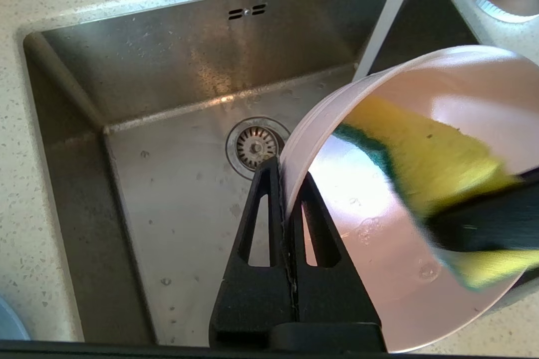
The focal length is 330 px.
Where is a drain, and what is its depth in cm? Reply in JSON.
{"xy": [259, 135], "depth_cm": 52.5}
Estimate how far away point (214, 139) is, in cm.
52.1
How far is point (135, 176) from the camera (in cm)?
48.9
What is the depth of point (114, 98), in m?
0.46
